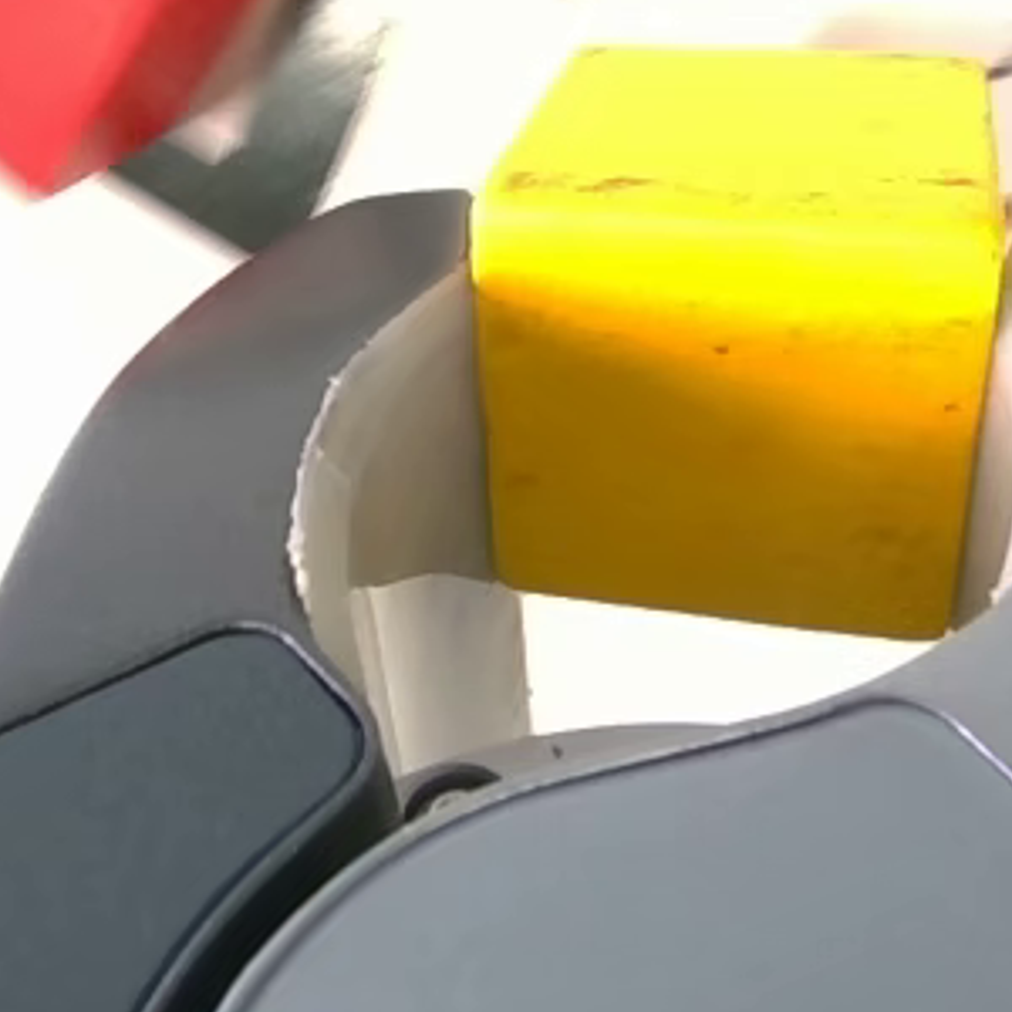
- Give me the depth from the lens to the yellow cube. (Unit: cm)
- 9.2 cm.
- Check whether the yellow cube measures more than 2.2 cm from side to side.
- Yes.
